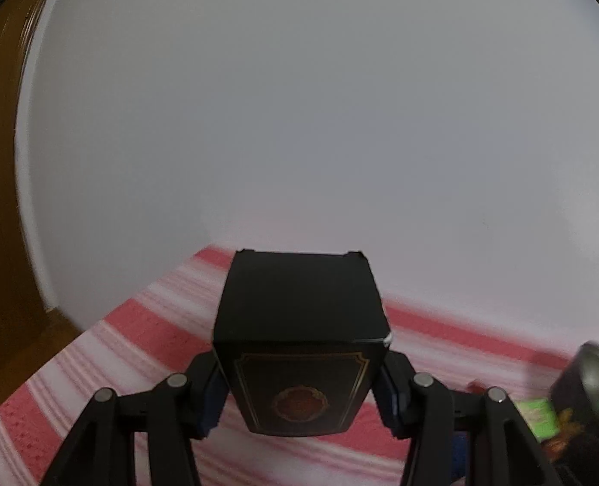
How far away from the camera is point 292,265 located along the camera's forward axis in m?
0.102

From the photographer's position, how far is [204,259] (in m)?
0.371

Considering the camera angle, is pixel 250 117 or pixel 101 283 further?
pixel 101 283

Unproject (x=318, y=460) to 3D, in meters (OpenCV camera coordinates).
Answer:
(0.013, 0.152, 0.136)

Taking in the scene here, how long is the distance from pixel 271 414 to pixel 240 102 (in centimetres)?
37.2

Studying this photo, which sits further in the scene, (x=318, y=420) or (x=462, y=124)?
(x=462, y=124)

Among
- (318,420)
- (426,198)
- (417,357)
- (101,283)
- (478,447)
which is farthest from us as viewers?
(101,283)

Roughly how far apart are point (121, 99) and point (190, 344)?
49.4 cm

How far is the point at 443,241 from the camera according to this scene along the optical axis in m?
0.316

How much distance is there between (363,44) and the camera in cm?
25.3

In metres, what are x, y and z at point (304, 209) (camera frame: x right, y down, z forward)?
(0.007, -0.046, 0.363)

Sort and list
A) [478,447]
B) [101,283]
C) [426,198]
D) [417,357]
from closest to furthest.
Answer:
1. [478,447]
2. [417,357]
3. [426,198]
4. [101,283]

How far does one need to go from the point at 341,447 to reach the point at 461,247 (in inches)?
11.38

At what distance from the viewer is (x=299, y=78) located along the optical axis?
29.7 cm

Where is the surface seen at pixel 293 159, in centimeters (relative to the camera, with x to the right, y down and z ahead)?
(-0.8, -11.3, 34.2)

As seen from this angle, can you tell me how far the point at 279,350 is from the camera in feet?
0.242

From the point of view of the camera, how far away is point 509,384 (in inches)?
8.01

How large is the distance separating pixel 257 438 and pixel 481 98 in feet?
1.376

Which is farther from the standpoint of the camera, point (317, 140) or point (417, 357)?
point (317, 140)

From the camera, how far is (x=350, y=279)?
9.7cm

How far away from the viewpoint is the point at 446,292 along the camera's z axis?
0.337 m

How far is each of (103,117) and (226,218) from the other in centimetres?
39.7

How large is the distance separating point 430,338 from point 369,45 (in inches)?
14.78
